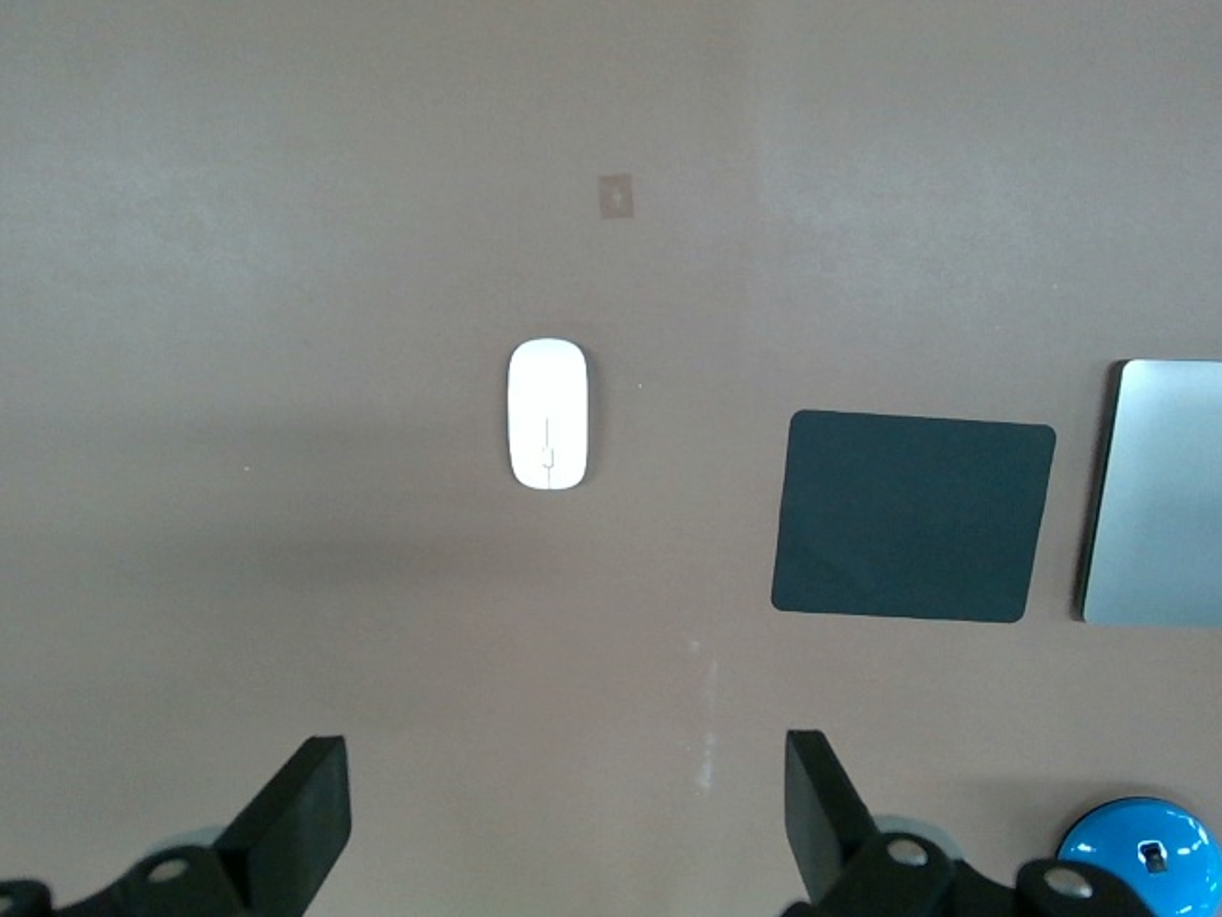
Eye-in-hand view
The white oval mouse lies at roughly 0.55 m from the camera.
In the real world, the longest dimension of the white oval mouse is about 0.11 m.
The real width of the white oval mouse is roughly 0.06 m.
